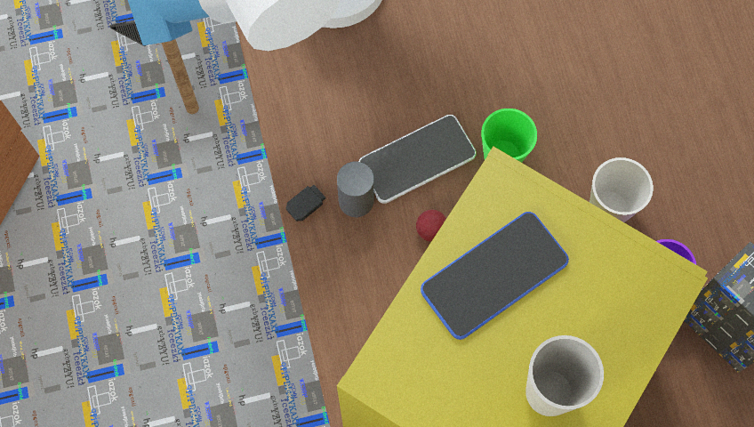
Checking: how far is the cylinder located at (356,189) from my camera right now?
about 1.41 meters

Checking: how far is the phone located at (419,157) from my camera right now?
about 1.50 meters

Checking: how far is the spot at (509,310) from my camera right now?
about 1.15 meters

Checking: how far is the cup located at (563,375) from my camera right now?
about 1.13 meters

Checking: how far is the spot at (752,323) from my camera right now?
about 1.29 meters

